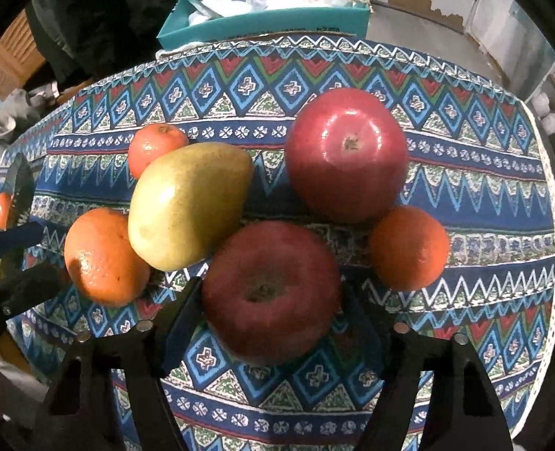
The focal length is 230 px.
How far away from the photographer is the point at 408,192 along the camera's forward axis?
14.0 cm

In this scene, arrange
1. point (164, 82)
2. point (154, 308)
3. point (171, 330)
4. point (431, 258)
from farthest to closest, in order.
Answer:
point (164, 82)
point (154, 308)
point (431, 258)
point (171, 330)

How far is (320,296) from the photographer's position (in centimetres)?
8.3

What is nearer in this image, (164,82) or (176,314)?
(176,314)

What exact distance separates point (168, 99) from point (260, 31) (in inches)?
8.65

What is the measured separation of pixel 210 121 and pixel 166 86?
7.2cm

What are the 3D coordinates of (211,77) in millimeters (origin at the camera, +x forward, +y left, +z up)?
(159, 56, 127)

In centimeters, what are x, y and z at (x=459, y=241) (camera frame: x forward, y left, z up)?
(12.6, -13.2, -1.2)

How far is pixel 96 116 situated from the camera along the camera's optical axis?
0.175 meters

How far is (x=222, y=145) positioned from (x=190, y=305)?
81 millimetres

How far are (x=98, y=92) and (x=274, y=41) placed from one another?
0.222 meters

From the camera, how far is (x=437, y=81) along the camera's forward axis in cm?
13.8

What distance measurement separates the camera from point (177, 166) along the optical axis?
9.6 centimetres

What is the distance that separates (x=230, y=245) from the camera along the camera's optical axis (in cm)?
9.7

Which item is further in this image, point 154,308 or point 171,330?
point 154,308

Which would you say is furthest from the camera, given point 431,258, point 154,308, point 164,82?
point 164,82

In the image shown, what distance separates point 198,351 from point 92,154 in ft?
0.702

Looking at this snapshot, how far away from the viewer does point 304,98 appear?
15.8 cm

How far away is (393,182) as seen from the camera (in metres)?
0.097

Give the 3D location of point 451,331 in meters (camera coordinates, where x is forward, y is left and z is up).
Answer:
(0.112, -0.124, -0.075)

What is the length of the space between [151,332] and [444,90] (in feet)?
0.880

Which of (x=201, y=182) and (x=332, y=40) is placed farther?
(x=332, y=40)

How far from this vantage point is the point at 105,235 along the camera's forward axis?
0.101 meters
